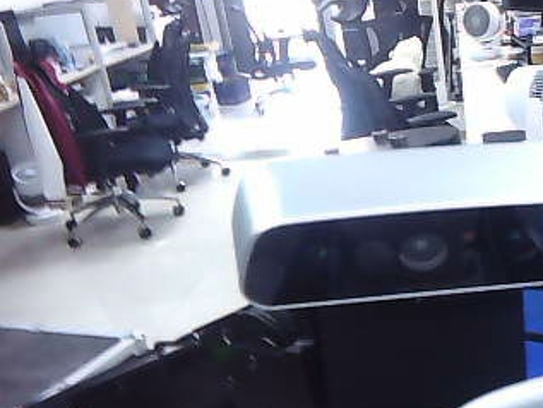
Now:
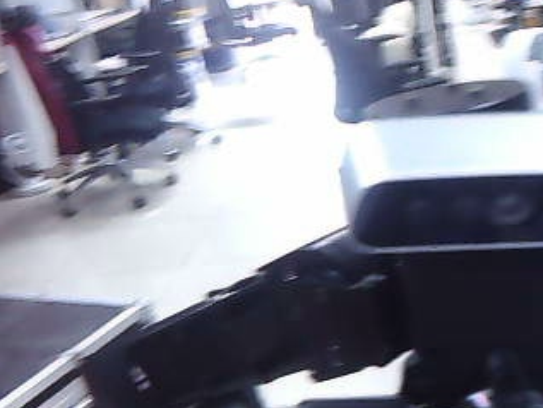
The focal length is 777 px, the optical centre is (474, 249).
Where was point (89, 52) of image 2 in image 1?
[102, 85]
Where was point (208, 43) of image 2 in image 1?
[220, 77]
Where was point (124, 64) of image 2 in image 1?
[136, 97]
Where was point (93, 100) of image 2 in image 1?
[103, 132]
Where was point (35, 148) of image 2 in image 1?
[44, 178]
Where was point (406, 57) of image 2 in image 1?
[416, 92]
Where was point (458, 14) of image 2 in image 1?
[467, 50]
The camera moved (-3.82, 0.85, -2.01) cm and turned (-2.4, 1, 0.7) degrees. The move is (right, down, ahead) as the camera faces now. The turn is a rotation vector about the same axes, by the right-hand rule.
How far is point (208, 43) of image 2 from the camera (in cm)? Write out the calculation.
Match in image 1: (220, 77)
Lens distortion: small
Without the rotation = (220, 77) rotated by (2.4, -1, -0.7) degrees = (200, 45)
Shift in x = 200 - 208 = -8 px, too small to triangulate
Estimated depth ≈ 486.0 cm
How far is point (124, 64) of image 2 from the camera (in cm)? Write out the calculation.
Match in image 1: (136, 97)
Lens distortion: small
Without the rotation = (136, 97) rotated by (2.4, -1, -0.7) degrees = (115, 66)
Shift in x = 115 - 124 = -9 px, too small to triangulate
Estimated depth ≈ 403.3 cm
